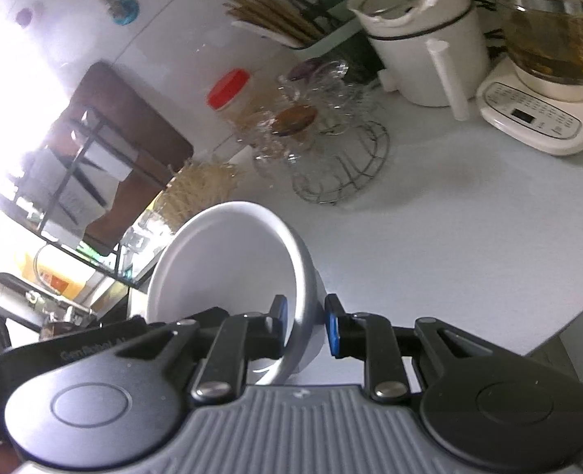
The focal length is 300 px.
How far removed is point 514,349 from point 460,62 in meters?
0.33

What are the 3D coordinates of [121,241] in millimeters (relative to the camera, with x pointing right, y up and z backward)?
(-410, -13, -650)

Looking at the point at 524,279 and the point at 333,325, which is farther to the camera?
the point at 524,279

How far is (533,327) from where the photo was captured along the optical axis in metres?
0.20

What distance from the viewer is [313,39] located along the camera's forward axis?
42.2 cm

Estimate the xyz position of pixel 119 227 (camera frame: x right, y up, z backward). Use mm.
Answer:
(-397, 18, -622)

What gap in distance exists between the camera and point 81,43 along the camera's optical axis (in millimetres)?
385

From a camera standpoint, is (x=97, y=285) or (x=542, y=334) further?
(x=97, y=285)

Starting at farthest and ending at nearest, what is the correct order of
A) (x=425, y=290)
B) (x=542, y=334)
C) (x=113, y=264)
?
(x=113, y=264) → (x=425, y=290) → (x=542, y=334)

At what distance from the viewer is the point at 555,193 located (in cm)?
22.6

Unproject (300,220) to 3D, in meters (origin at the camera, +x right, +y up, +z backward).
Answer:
(0.013, 0.023, -0.437)

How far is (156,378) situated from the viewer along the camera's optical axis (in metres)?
0.06

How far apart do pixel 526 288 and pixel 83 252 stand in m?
0.86

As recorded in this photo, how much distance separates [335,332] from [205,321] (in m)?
0.10

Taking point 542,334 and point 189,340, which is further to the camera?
point 542,334

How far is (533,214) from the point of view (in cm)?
23.8

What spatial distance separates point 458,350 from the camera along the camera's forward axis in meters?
0.07

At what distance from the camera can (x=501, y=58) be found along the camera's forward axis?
315 mm

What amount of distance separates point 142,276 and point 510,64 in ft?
2.67

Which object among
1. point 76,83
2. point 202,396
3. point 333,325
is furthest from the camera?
point 76,83

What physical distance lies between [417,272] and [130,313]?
0.64m

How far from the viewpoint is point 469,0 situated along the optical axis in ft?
0.79

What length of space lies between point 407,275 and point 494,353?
0.25 m
